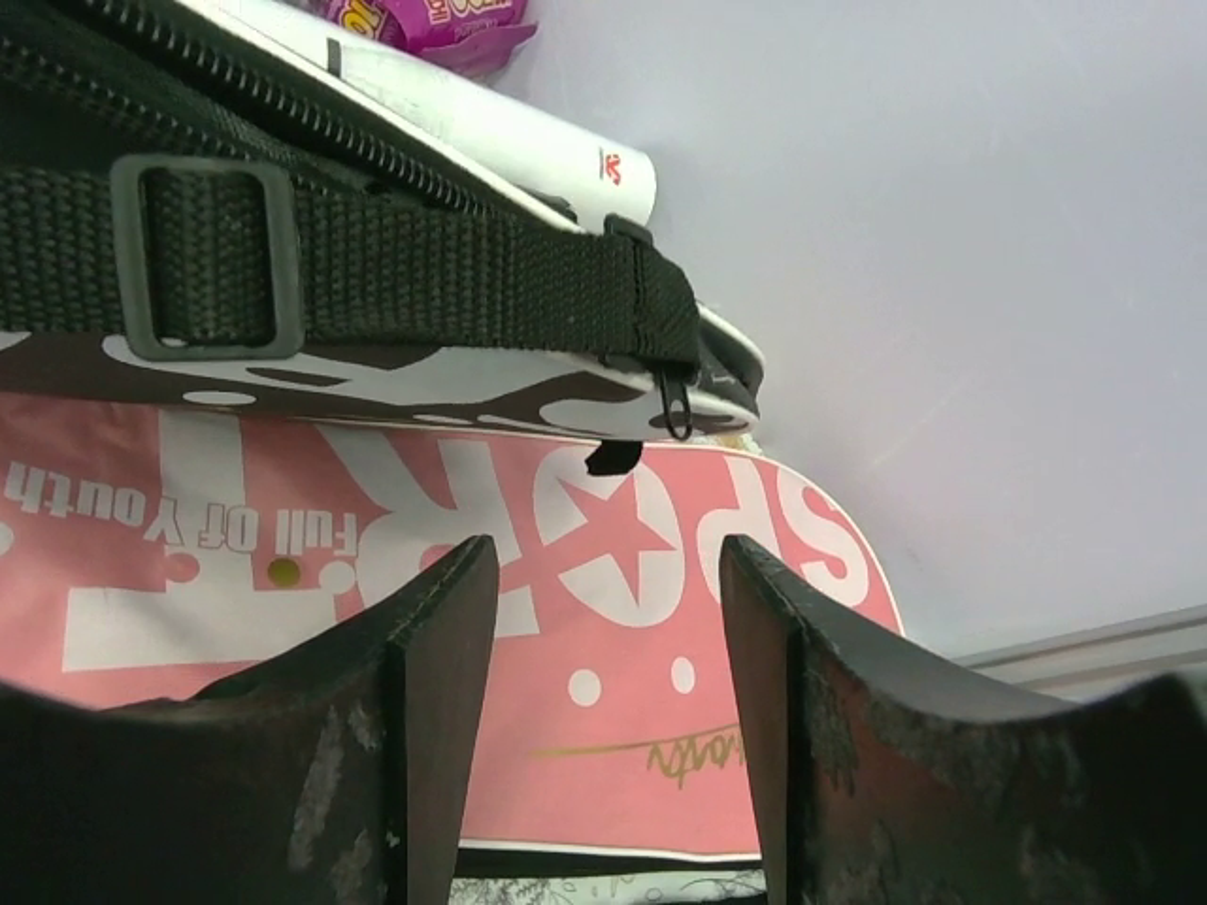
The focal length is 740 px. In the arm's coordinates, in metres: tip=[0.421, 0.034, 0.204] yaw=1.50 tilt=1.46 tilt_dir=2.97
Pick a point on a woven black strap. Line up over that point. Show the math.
Woven black strap: at (396, 272)
Where the gripper would land: (317, 707)
Offset right in the picture ≈ -0.065 m, ignoring height (the point only appears right of the landing spot because of the viewpoint)
Offset up in the picture ≈ 0.006 m
Picture right, in the arm's axes = (cos(yaw), sin(yaw)) = (cos(1.50), sin(1.50)) = (0.071, 0.997)
Picture up, in the arm's axes = (-sin(yaw), cos(yaw)) = (-0.997, 0.071)
Move = offset right * picture right + offset up * picture up = -0.065 * (0.071, 0.997) + 0.006 * (-0.997, 0.071) = (-0.011, -0.064) m
Goal = tip + move = (0.421, 0.034) + (-0.011, -0.064) = (0.410, -0.030) m
Distance to move = sqrt((-0.011)^2 + (-0.064)^2) = 0.065 m
Lined up before the move (within 0.02 m)? 0.065 >= 0.02, so no
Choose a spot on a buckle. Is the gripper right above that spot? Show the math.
Buckle: at (132, 246)
Where the gripper would land: (317, 707)
Offset right in the picture ≈ -0.091 m
Offset up in the picture ≈ -0.002 m
Picture right, in the arm's axes = (cos(yaw), sin(yaw)) = (cos(1.50), sin(1.50)) = (0.071, 0.997)
Picture up, in the arm's axes = (-sin(yaw), cos(yaw)) = (-0.997, 0.071)
Move = offset right * picture right + offset up * picture up = -0.091 * (0.071, 0.997) + (-0.002) * (-0.997, 0.071) = (-0.004, -0.091) m
Goal = tip + move = (0.421, 0.034) + (-0.004, -0.091) = (0.417, -0.057) m
Distance to move = sqrt((-0.004)^2 + (-0.091)^2) = 0.091 m
Lined up (within 0.02 m)? 0.091 >= 0.02, so no
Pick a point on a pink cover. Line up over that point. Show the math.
Pink cover: at (181, 545)
Where the gripper would land: (317, 707)
Offset right in the picture ≈ -0.055 m
Offset up in the picture ≈ 0.047 m
Picture right, in the arm's axes = (cos(yaw), sin(yaw)) = (cos(1.50), sin(1.50)) = (0.071, 0.997)
Picture up, in the arm's axes = (-sin(yaw), cos(yaw)) = (-0.997, 0.071)
Move = offset right * picture right + offset up * picture up = -0.055 * (0.071, 0.997) + 0.047 * (-0.997, 0.071) = (-0.051, -0.051) m
Goal = tip + move = (0.421, 0.034) + (-0.051, -0.051) = (0.370, -0.017) m
Distance to move = sqrt((-0.051)^2 + (-0.051)^2) = 0.072 m
Lined up before the move (within 0.02 m)? 0.072 >= 0.02, so no
